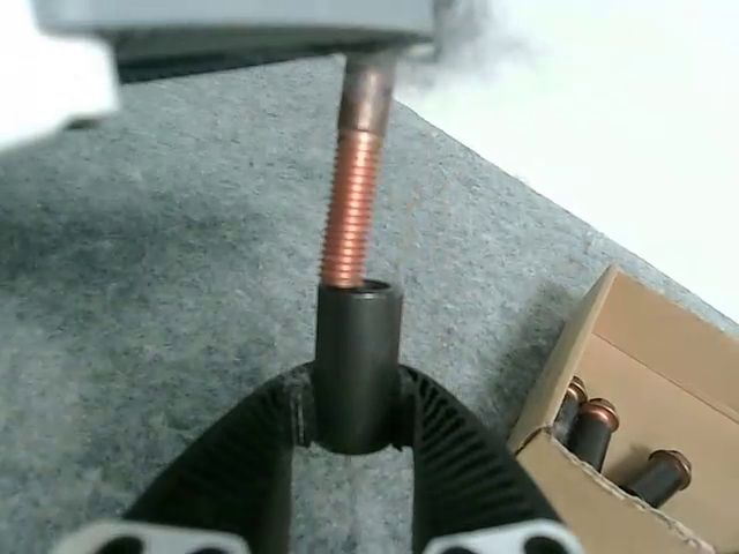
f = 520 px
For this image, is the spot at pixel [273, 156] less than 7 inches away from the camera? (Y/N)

N

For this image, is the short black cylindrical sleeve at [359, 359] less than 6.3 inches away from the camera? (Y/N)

Y

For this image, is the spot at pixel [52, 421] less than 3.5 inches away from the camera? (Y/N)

N

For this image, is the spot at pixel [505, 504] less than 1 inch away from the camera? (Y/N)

N

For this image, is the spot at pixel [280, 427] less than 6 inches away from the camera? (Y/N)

Y

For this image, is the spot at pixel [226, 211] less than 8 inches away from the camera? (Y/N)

N

